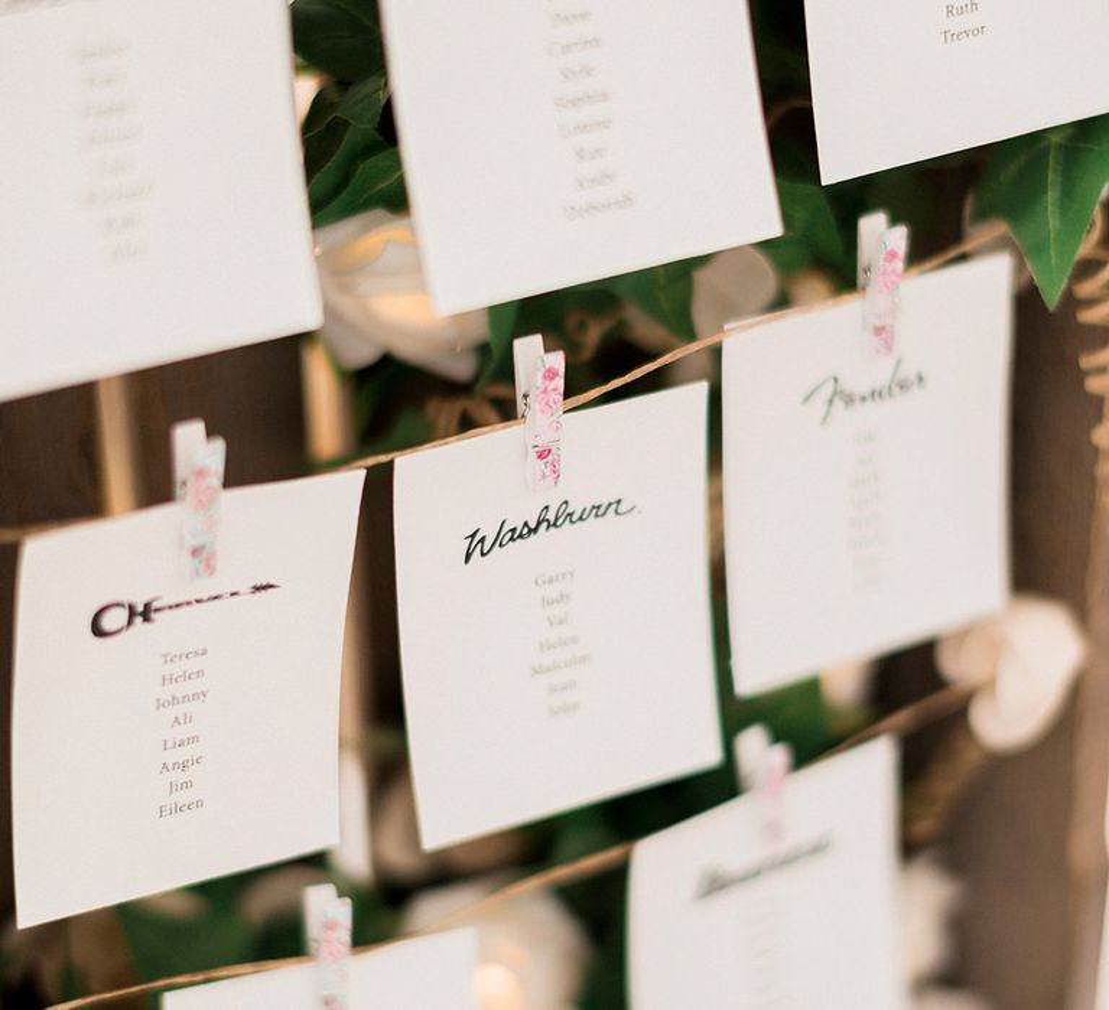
Give the true size of the wooden clothespin at (198, 494) along its longest axis. About 3.5 cm
What's the camera's distance to the wooden clothespin at (198, 494)? About 45.0 cm
